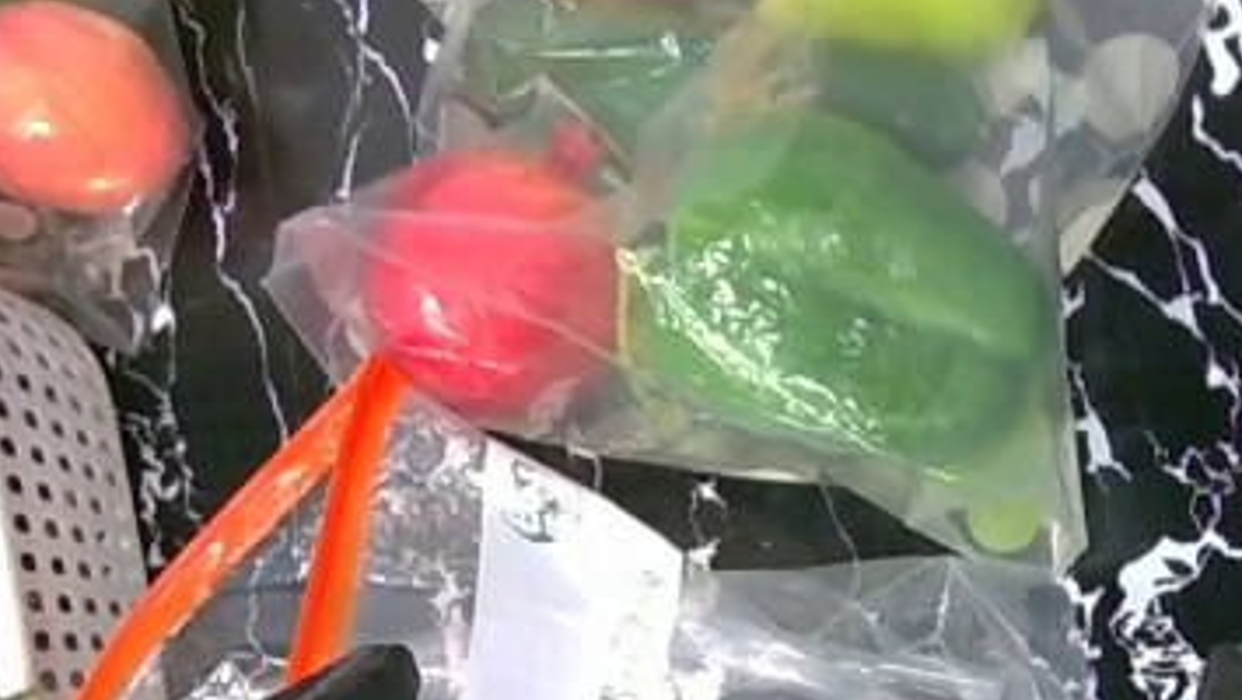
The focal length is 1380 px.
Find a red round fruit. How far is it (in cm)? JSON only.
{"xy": [71, 117], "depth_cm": 41.8}
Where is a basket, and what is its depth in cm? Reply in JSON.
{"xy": [47, 495], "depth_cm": 40.6}
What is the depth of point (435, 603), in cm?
34.6
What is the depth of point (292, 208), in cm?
45.3
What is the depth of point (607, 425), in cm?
36.5
